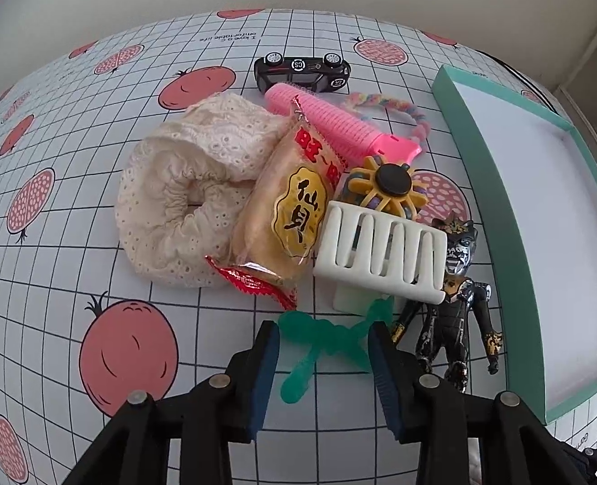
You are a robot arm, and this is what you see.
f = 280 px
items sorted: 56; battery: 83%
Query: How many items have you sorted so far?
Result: 56 items
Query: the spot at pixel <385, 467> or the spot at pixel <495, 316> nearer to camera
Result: I'd say the spot at pixel <385, 467>.
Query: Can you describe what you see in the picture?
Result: My black gripper fingers are over a pile of small items, including a scrunchie, a wrapped snack, a toy car and an action figure, on a grid-patterned cloth with red fruit prints, next to a white tray with a green rim.
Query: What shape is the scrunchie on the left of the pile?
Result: It is a puffy ring with a hole in the middle.
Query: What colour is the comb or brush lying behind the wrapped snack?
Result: It is pink.
